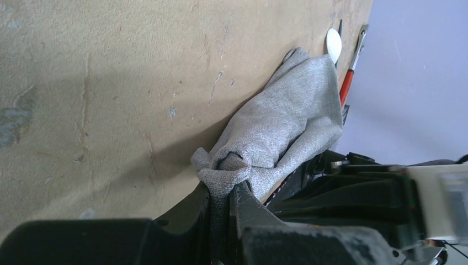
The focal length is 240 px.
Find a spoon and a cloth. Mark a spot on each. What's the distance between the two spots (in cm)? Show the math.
Spoon: at (334, 38), depth ≈ 41.1 cm
Cloth: at (285, 127), depth ≈ 22.5 cm
Gap in the image plane ≈ 20.2 cm
Depth gap = 41.1 − 22.5 = 18.6 cm
Distance = √(gap in the image plane² + depth gap²) = √(20.2² + 18.6²) = 27.5 cm
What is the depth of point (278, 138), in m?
0.209
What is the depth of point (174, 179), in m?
0.191
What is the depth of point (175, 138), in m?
0.178
